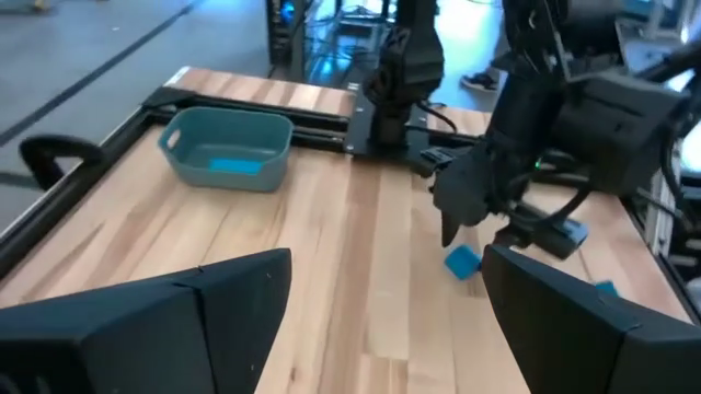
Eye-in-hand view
Question: What is the direct line distance between the spot at <106, 145> and the spot at <393, 364>, in centimetres? Number only.
Answer: 45.9

Question: Okay, how far behind the spot at <84, 282> does the spot at <221, 173> sit, in centimetres? Number only.
Answer: 8.8

Question: What's the range from the camera to the spot at <681, 150>, in centimetres? Number only.
Answer: 46.8

Question: Calculate the distance from the spot at <326, 291> to the spot at <681, 150>. Answer in centimetres. Number only.
Answer: 50.2

Question: At what distance from the camera does the spot at <106, 145> appear, in centimetres? Number only.
Answer: 47.5

Question: Tell me the distance between the camera and the spot at <393, 364>. Answer in centimetres. Number only.
Answer: 32.8

Question: So how far away from us is the spot at <326, 291> in this picture, in centimetres? Number only.
Answer: 37.4

